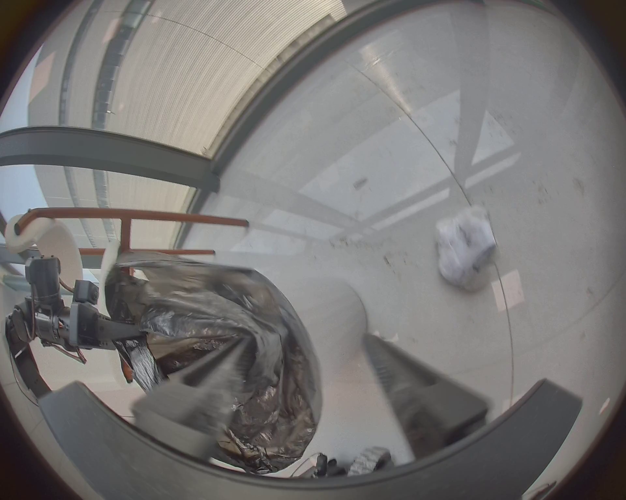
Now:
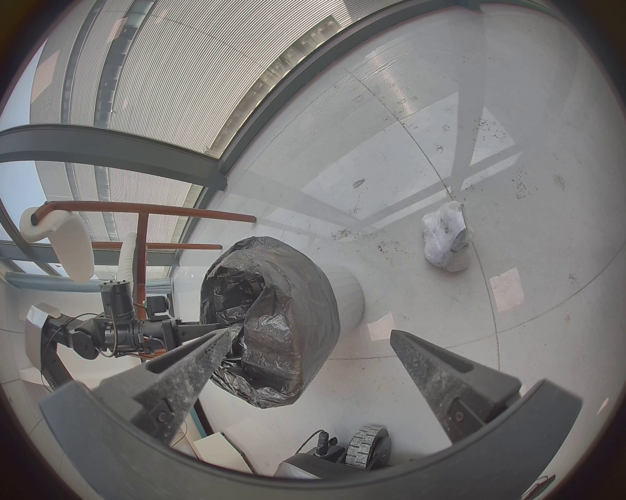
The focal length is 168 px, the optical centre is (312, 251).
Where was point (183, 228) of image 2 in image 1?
[177, 233]
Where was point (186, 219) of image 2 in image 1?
[179, 224]
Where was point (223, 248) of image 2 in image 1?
[216, 253]
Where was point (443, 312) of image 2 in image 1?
[457, 334]
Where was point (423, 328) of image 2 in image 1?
[432, 351]
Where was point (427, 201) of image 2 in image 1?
[442, 205]
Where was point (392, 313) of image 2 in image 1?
[399, 335]
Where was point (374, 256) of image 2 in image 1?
[379, 268]
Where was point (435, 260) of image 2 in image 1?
[452, 277]
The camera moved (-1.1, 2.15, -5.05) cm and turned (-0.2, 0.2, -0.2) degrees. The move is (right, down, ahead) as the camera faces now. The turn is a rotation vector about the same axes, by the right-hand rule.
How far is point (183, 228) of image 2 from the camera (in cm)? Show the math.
In image 1: (177, 233)
Lens distortion: too large to triangulate
Estimated depth ≈ 131.1 cm
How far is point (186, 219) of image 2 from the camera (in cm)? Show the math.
In image 1: (179, 224)
Lens distortion: too large to triangulate
Estimated depth ≈ 124.3 cm
